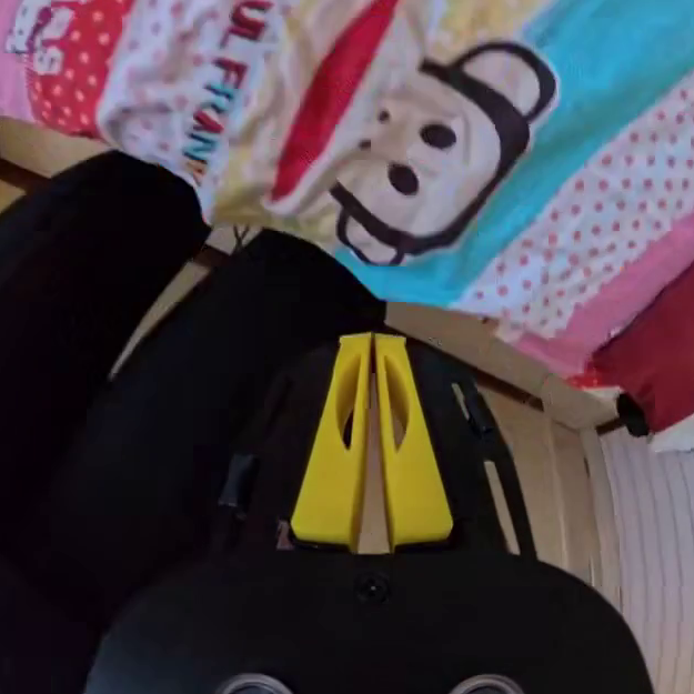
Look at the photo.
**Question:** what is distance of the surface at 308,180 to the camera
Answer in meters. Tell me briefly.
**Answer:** The distance from the camera to the surface at 308,180 is 0.143 m.

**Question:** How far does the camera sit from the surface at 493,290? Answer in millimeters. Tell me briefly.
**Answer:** From the lens, the surface at 493,290 is about 194 mm away.

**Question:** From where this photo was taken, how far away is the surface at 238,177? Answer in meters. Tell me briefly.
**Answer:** The surface at 238,177 sits 0.143 m from the camera.

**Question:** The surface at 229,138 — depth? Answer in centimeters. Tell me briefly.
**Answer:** The surface at 229,138 sits 12.9 cm from the camera.

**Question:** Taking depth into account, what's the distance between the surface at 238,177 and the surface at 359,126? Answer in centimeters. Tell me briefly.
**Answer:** Taking depth into account, the surface at 238,177 and the surface at 359,126 are 6.7 cm apart.

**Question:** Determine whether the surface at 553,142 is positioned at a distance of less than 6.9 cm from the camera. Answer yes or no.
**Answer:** no

